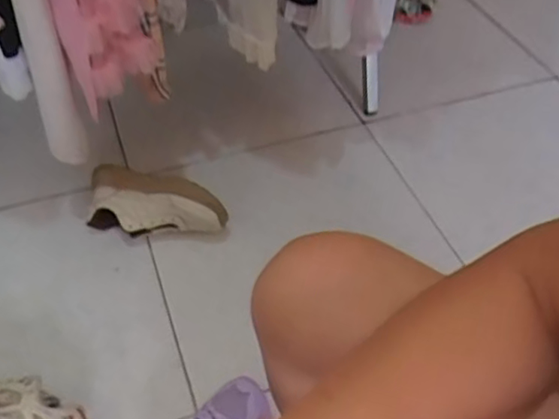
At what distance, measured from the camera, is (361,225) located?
3.655ft

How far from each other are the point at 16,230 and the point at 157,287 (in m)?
0.289

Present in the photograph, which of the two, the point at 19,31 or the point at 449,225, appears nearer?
the point at 19,31

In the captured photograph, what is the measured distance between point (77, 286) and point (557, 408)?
0.760m

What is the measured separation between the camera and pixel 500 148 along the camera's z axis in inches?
48.27

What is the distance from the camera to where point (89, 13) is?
0.747 metres

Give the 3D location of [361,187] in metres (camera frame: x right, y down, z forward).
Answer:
(0.155, -0.042, 1.133)

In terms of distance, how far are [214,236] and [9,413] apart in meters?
0.414

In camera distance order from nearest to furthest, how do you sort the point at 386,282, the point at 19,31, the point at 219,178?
the point at 386,282, the point at 19,31, the point at 219,178

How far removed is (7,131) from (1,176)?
112mm

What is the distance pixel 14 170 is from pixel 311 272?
869 millimetres

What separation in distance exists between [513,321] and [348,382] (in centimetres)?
9.3

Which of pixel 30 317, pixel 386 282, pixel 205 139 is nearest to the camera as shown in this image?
pixel 386 282

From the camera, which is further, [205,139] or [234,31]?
[205,139]

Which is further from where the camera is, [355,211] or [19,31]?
[355,211]

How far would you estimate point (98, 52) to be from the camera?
2.563 ft

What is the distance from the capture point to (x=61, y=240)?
1.011 m

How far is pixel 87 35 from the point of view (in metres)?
0.766

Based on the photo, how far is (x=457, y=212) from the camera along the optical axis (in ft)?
3.664

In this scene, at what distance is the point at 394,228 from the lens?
3.575ft

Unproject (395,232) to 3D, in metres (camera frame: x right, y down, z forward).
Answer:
(0.213, 0.042, 1.091)

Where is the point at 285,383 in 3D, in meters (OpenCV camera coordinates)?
(0.004, 0.119, 0.408)

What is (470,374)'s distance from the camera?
0.312 m
